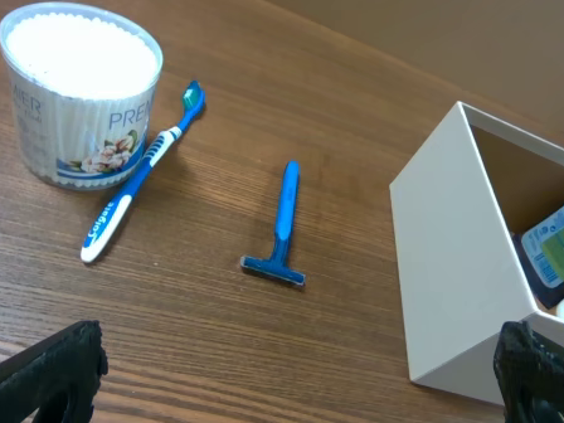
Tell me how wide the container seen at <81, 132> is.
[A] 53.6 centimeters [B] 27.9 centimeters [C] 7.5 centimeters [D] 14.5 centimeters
C

